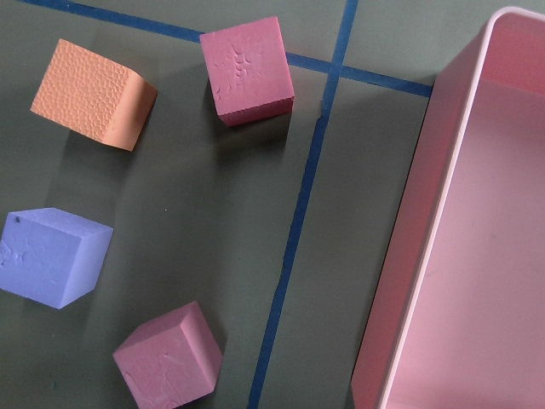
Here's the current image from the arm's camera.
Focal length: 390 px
closer to viewer pixel (191, 232) vs pixel (169, 344) = Pixel (169, 344).
